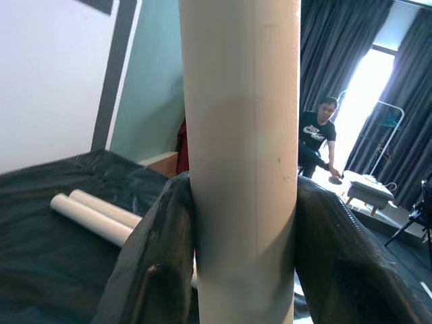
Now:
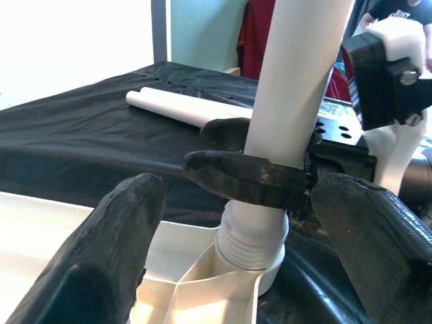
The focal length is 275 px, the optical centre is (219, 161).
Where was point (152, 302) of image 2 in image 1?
out of view
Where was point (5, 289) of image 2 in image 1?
out of view
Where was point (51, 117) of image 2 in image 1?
out of view
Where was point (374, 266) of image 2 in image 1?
on the gripper
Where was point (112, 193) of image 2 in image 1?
on the gripper
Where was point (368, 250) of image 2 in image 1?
on the gripper
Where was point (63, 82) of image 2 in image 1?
out of view
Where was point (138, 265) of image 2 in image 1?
on the gripper
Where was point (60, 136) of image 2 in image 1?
out of view
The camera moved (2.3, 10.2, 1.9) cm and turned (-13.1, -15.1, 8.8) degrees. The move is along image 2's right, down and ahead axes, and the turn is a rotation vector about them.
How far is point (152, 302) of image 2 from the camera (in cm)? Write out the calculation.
Same point in image 1: out of view, so can't triangulate
Estimated depth: about 18.7 cm
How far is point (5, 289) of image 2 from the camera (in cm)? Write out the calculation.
Same point in image 1: out of view, so can't triangulate
Estimated depth: about 17.4 cm
